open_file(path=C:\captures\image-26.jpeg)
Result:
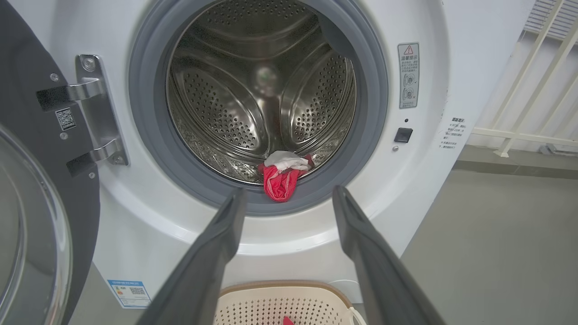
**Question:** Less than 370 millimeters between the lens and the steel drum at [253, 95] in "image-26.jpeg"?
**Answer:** No

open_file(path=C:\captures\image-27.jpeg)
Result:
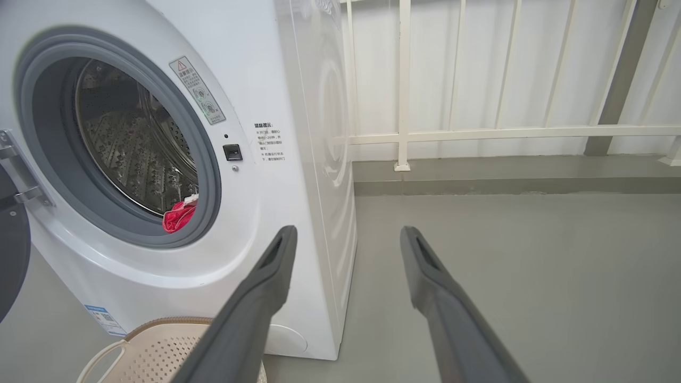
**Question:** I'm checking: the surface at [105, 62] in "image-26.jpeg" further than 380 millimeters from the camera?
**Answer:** No

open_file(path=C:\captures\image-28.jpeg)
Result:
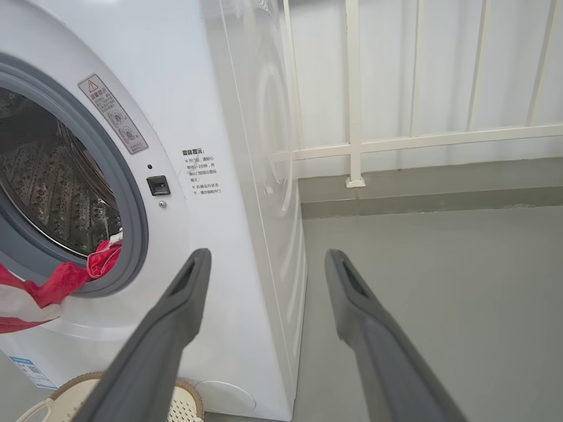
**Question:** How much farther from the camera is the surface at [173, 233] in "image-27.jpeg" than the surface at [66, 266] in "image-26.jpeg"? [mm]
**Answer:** 293 millimeters

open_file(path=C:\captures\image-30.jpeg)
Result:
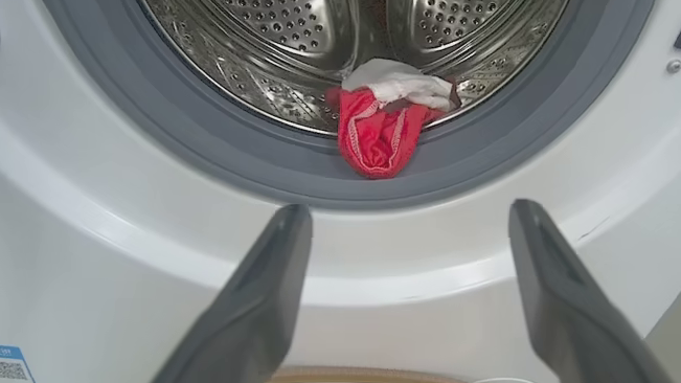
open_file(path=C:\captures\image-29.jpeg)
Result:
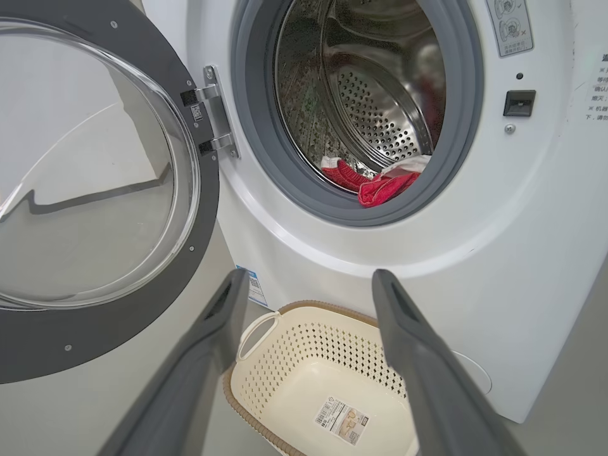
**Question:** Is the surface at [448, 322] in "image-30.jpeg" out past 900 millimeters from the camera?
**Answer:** No

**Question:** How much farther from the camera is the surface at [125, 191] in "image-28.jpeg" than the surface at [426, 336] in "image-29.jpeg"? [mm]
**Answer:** 252 millimeters

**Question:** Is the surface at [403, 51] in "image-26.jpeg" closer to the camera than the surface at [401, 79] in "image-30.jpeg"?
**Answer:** Yes

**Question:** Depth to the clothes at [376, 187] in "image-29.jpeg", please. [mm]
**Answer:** 486 millimeters

